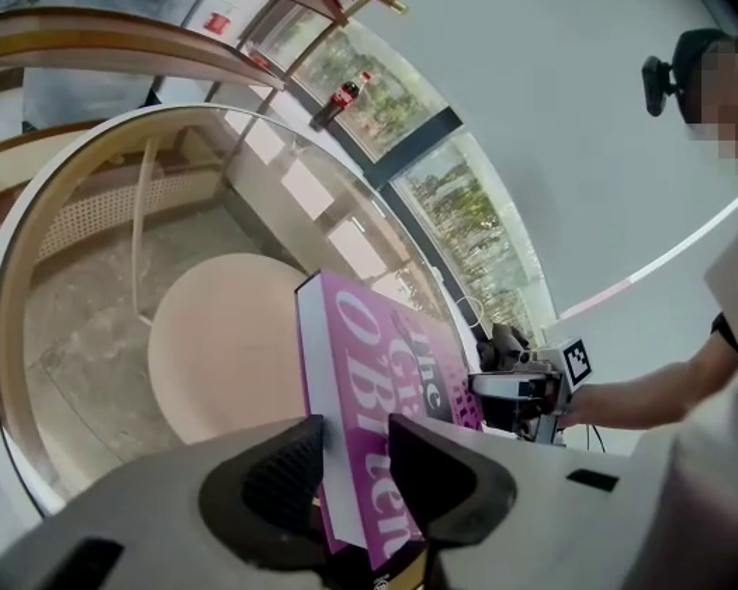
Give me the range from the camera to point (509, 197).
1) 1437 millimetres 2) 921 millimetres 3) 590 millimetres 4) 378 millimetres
3
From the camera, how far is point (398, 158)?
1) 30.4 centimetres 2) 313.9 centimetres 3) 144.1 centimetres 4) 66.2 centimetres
4
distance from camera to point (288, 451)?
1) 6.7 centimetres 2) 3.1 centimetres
1
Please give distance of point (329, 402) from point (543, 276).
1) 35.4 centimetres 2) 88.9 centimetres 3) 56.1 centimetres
2
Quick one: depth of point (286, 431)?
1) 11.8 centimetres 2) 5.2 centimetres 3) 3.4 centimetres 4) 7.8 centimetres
4
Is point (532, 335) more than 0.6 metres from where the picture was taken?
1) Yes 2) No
1
